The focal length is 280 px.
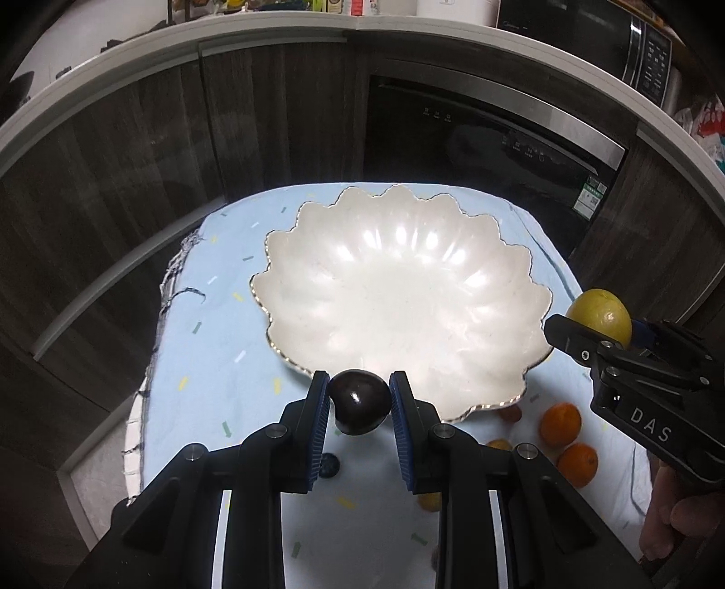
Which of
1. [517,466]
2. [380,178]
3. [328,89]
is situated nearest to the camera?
[517,466]

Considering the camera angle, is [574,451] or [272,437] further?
[574,451]

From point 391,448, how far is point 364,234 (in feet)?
0.776

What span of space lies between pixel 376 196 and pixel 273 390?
249mm

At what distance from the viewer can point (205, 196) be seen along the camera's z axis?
1.564 feet

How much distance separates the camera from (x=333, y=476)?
19.2 cm

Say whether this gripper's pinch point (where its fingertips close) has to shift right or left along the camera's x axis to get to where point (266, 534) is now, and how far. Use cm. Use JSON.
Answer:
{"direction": "left", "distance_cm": 1.8}

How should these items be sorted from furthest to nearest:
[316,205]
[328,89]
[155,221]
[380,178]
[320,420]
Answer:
[380,178] → [328,89] → [155,221] → [316,205] → [320,420]

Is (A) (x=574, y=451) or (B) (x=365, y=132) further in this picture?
(B) (x=365, y=132)

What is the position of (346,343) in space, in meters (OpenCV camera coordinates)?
(-0.010, 0.032, 0.260)

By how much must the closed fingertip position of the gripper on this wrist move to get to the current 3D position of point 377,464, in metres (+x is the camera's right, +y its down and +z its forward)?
(0.017, 0.090, 0.070)

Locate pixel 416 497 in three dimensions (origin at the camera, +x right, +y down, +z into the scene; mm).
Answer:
(47, 150, 182)

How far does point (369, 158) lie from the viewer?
0.685 meters

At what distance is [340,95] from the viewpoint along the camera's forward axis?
54.0 cm

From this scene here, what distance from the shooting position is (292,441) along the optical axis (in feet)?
0.244

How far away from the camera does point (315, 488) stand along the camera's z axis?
0.185 meters

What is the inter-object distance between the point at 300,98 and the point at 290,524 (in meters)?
0.708

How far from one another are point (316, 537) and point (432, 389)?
0.527 feet

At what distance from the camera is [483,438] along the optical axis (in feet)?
0.692

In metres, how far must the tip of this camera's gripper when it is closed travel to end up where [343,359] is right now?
0.115

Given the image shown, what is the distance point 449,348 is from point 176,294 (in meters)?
0.310

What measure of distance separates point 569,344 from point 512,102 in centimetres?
48.8

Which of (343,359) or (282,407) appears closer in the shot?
(282,407)

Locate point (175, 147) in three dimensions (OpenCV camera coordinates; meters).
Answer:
(-0.325, -0.290, 0.354)

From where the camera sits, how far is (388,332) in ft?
0.885

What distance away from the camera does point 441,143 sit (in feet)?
1.701

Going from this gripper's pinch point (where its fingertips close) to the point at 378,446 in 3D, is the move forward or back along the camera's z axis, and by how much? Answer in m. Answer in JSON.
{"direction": "forward", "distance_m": 0.078}
